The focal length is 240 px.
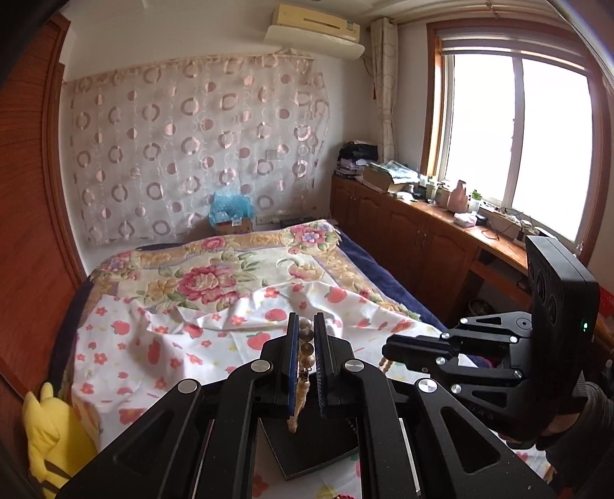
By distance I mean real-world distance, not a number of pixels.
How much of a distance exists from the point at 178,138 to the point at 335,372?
1.95 m

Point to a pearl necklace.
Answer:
(300, 399)

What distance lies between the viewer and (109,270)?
0.89 meters

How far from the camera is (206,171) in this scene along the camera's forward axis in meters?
1.69

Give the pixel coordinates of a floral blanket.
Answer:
(207, 276)

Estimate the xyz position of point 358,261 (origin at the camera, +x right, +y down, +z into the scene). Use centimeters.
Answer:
(27.4, 0.1, 121.8)

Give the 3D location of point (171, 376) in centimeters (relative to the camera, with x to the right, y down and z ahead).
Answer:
(-35.9, 30.6, 49.9)

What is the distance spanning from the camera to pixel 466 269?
1.14 meters

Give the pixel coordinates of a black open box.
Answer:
(307,449)

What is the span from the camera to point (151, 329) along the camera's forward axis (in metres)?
0.66

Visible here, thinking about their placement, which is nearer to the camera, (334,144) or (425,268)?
(425,268)

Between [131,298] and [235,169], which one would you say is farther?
[235,169]

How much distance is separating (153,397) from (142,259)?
2.822 ft

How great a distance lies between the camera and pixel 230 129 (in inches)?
62.95

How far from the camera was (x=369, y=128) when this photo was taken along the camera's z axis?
2027 mm

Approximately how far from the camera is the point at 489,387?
9.9cm

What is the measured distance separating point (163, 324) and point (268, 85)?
1841mm

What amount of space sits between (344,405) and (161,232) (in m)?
2.09

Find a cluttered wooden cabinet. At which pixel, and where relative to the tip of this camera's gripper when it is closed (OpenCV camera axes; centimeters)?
(422, 238), offset (75.8, -18.1, 127.9)

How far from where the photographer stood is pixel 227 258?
3.833 feet

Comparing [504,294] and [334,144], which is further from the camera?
[334,144]

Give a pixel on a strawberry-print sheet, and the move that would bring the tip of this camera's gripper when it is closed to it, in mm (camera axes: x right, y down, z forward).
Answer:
(161, 346), offset (-423, 213, 434)
